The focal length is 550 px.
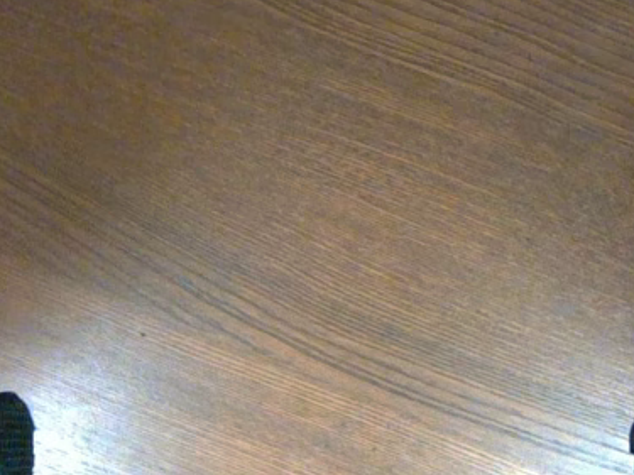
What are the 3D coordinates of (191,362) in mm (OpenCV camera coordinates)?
(-69, 70, 313)

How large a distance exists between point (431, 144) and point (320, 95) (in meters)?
0.062

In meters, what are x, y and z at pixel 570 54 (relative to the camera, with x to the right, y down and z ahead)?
(0.125, -0.090, 0.258)

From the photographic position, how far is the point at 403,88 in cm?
27.3

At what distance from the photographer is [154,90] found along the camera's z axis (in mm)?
294

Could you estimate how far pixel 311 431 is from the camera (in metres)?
0.308

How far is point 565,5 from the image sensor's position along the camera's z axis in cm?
25.5

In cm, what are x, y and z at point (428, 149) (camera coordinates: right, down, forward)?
(5.7, -4.5, 27.6)

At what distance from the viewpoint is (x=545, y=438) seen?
0.943ft

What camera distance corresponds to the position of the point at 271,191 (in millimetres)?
292

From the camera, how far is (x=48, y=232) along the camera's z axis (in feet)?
1.033

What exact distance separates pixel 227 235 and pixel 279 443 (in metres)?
0.120

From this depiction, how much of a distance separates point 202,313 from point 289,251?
61mm

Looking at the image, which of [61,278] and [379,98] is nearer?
[379,98]

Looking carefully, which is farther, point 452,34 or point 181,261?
point 181,261

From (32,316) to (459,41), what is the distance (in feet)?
0.909

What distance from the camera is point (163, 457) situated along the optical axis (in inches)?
12.75

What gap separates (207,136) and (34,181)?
0.101 metres

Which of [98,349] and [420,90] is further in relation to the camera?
[98,349]

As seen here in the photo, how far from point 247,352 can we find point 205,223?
0.243 ft

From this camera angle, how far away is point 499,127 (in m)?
0.268
